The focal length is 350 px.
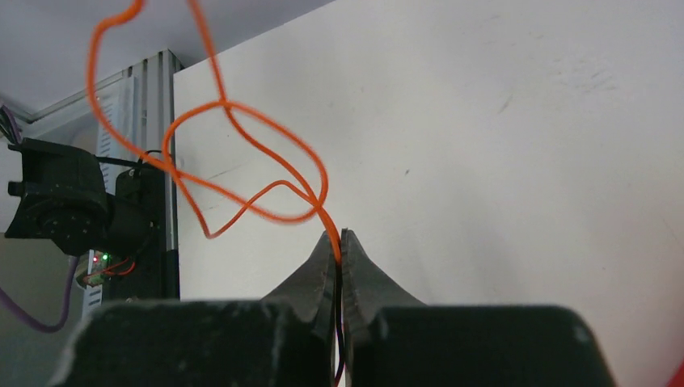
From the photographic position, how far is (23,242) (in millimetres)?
484

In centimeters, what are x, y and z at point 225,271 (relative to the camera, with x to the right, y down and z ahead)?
(-12.6, 8.4, 37.4)

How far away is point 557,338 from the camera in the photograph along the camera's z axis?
31 mm

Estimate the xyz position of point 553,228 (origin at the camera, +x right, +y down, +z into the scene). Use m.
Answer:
(0.182, 0.030, 0.298)

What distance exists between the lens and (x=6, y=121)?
0.570 metres

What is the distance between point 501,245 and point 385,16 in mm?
325

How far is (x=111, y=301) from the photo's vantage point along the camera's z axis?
0.394m

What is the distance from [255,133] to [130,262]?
211 mm

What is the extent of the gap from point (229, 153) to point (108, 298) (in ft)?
0.713

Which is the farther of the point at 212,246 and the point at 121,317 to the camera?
the point at 212,246

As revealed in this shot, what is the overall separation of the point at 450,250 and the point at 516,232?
0.192 ft

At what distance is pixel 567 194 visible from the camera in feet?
1.000

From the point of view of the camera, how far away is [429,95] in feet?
1.267

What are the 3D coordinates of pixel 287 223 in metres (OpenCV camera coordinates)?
(-0.059, 0.032, 0.375)

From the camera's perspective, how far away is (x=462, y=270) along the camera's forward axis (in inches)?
12.06

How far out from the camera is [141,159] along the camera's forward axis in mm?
453

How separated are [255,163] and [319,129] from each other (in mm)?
87

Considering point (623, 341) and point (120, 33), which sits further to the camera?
point (120, 33)

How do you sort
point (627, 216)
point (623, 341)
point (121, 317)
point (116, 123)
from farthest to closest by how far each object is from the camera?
point (116, 123)
point (627, 216)
point (623, 341)
point (121, 317)

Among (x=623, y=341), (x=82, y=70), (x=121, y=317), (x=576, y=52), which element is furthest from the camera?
(x=82, y=70)

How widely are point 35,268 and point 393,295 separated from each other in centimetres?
56.9

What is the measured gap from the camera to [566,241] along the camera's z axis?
0.291 metres

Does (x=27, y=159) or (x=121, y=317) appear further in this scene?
(x=27, y=159)
